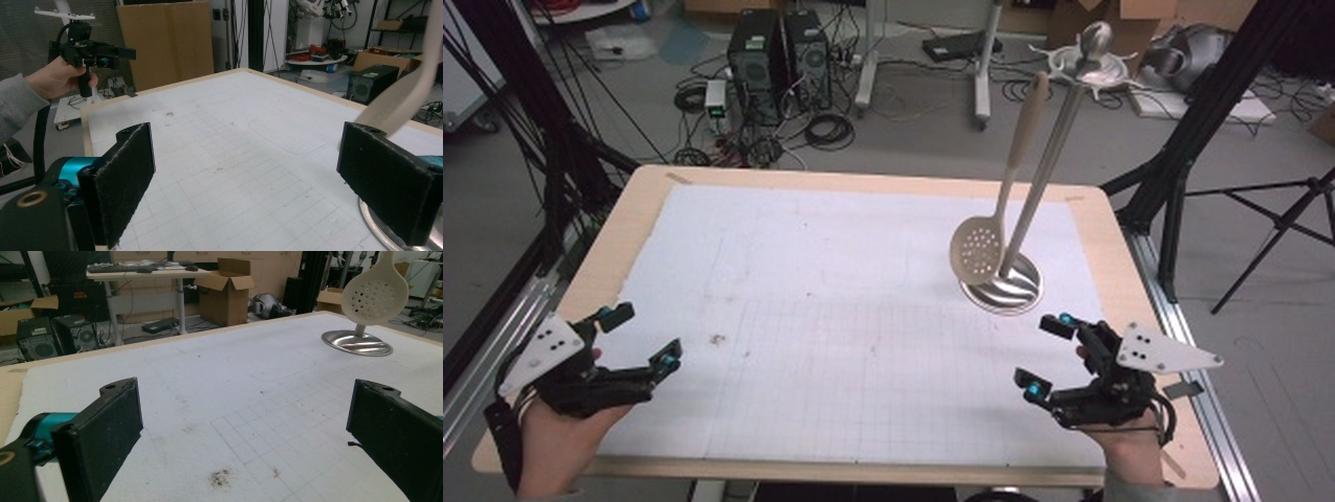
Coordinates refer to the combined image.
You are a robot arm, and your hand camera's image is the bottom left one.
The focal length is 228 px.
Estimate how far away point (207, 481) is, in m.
0.211
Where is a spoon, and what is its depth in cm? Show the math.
Pixel: (374, 292)
Endpoints: (344, 290), (396, 315)
Size in the image = √((396 − 344)² + (315 − 290)²) = 58 px
Physical size ≈ 10.5 cm
Distance from the camera = focal length × physical size ÷ size in the image = 228 × 10.5 ÷ 58 = 41.3 cm
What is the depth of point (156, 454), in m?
0.236
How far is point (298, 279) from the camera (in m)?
2.916
